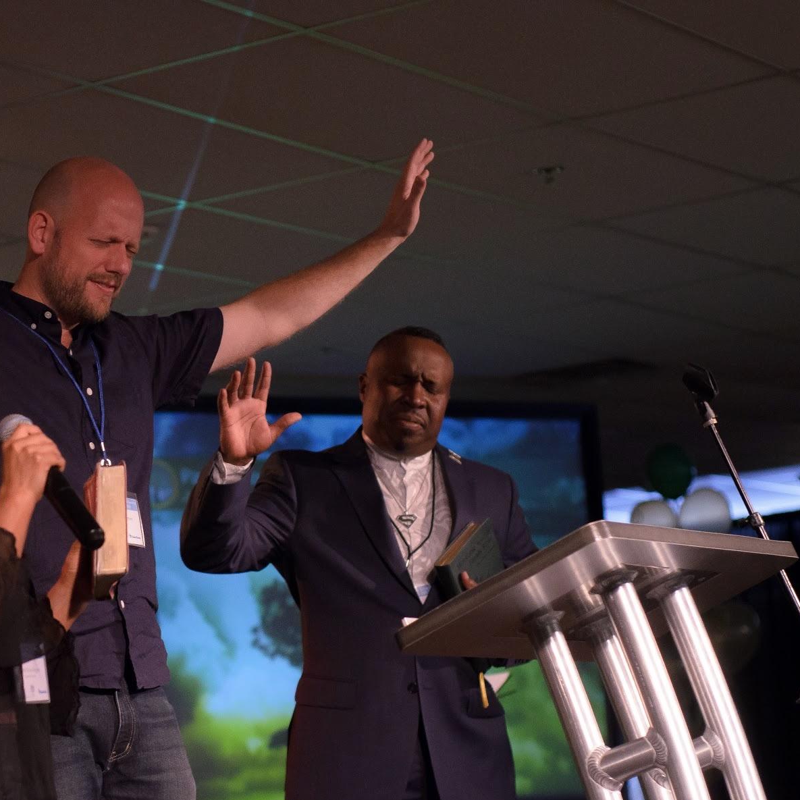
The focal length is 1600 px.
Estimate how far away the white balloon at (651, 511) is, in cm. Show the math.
Opposite edges: (630, 513), (678, 518)
Physical span ≈ 24.4 cm
Apparent span = √((678 - 630)² + (518 - 513)²) = 48 px
Distance from the camera = focal length × physical span / apparent span = 1600 × 24.4 / 48 = 813.3 cm
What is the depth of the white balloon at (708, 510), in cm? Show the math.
Opposite edges: (678, 516), (731, 516)
Physical span ≈ 26.6 cm
Apparent span = 731 - 678 = 53 px
Distance from the camera = focal length × physical span / apparent span = 1600 × 26.6 / 53 = 803.0 cm
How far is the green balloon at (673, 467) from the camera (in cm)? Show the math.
Opposite edges: (670, 443), (670, 499)
Physical span ≈ 28.5 cm
Apparent span = 499 - 443 = 56 px
Distance from the camera = focal length × physical span / apparent span = 1600 × 28.5 / 56 = 814.3 cm
